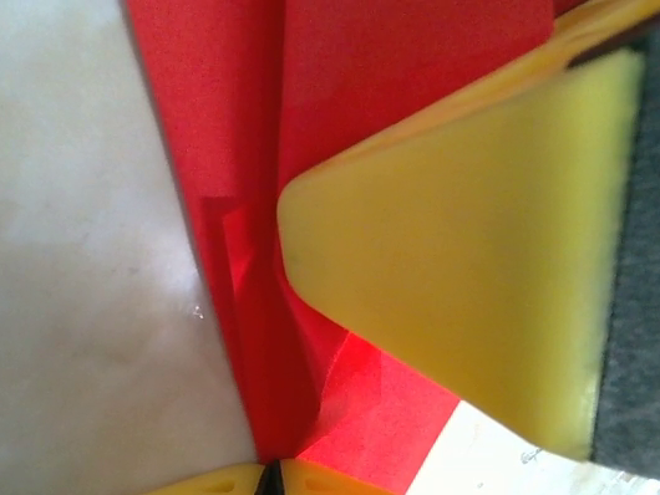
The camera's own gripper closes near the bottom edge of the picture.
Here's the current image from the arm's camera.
[request] wrist view, how much up or down to line the jaws with the red paper at (267, 87)?
[reply] up: 0.069 m
